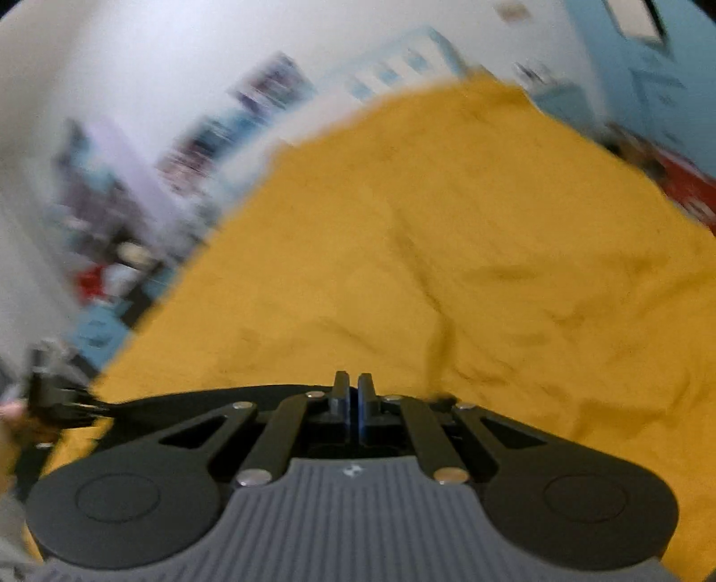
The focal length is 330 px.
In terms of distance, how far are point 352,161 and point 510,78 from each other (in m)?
1.086

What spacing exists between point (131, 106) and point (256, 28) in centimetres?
109.7

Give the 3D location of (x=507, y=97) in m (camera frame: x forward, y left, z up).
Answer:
(0.906, -0.527, 0.700)

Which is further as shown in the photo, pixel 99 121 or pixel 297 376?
pixel 99 121

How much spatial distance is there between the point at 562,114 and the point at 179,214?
8.155 ft

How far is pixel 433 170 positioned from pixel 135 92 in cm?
224.7

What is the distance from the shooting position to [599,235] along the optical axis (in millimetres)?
286

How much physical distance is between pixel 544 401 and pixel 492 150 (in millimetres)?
638

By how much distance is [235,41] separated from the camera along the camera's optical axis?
143.0 centimetres

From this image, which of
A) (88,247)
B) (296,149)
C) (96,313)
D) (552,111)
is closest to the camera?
(552,111)

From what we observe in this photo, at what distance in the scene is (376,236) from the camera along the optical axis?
60.6cm

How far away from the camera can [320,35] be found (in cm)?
138.4

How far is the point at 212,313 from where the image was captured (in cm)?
85.1

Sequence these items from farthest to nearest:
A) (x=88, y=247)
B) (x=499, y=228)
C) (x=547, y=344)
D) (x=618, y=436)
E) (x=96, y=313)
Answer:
(x=88, y=247) > (x=96, y=313) > (x=499, y=228) > (x=547, y=344) > (x=618, y=436)

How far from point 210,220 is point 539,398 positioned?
2.231 m

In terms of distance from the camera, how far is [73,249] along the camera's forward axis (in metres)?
2.270

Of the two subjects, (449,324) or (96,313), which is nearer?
(449,324)

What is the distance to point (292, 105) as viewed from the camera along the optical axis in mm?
1664

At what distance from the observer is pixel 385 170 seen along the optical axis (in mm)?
953

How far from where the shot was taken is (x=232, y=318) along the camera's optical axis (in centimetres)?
72.9

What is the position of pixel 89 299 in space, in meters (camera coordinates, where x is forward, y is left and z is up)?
(2.290, 2.334, 0.016)

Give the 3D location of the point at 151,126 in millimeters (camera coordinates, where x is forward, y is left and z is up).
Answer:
(1802, 1423, 1225)

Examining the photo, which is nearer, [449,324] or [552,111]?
[449,324]
